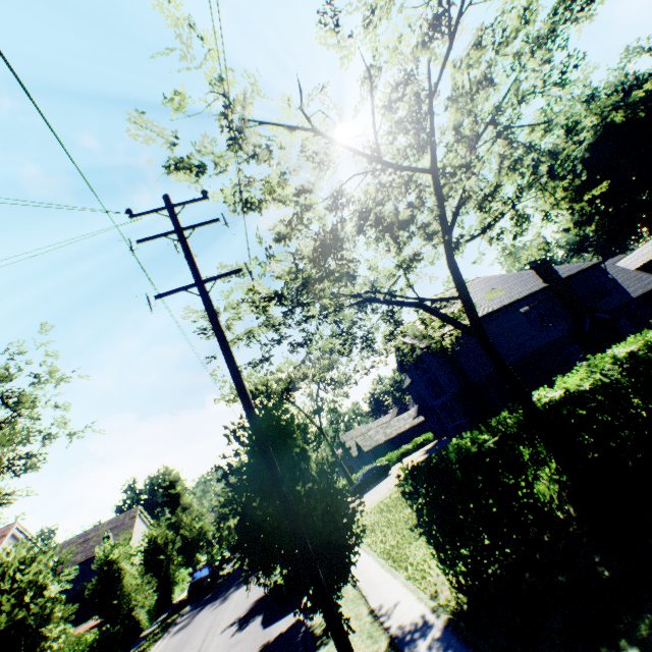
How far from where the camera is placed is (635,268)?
92.6 ft

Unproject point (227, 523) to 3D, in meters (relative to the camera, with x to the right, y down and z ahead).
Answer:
(-2.39, 4.79, 7.91)

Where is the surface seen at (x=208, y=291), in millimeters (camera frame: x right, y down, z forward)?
(-2725, -790, 7551)

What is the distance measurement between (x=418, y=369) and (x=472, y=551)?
17696 millimetres

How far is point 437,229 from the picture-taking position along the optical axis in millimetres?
11953

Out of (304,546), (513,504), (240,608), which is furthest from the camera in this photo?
(240,608)

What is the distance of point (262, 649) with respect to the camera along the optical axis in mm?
11320

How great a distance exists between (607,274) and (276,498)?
29.6 meters

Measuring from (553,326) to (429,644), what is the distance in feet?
70.0

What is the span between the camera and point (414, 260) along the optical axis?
14258mm

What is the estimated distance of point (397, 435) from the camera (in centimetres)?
4947

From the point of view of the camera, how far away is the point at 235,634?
46.1 feet

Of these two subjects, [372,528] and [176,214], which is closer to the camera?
[176,214]

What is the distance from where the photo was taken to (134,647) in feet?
68.1

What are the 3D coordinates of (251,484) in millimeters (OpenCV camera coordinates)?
(-1657, 3506, 7215)

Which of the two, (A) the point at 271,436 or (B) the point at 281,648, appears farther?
(B) the point at 281,648

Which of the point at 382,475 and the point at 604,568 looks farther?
the point at 382,475

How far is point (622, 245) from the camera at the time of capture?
54.1m

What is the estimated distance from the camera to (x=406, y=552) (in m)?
12.9

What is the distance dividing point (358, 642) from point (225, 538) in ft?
15.4

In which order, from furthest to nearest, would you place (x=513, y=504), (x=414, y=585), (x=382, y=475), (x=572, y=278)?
(x=382, y=475), (x=572, y=278), (x=414, y=585), (x=513, y=504)

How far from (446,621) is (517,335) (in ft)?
60.3

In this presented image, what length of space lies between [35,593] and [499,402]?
2317cm
